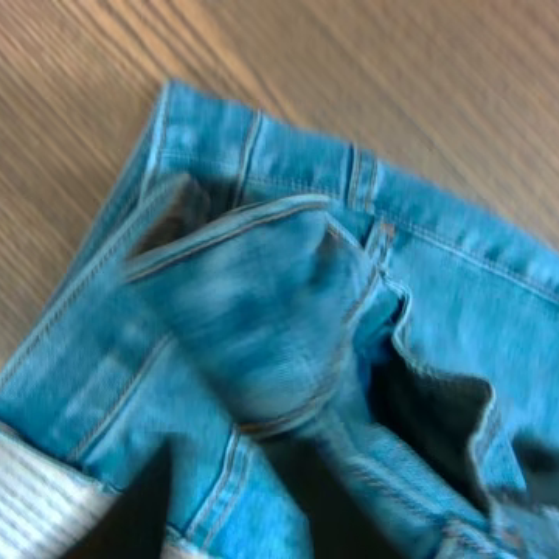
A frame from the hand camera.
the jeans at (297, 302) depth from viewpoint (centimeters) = 19.8
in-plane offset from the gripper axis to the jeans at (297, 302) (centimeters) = 2.2 right, 2.2 down
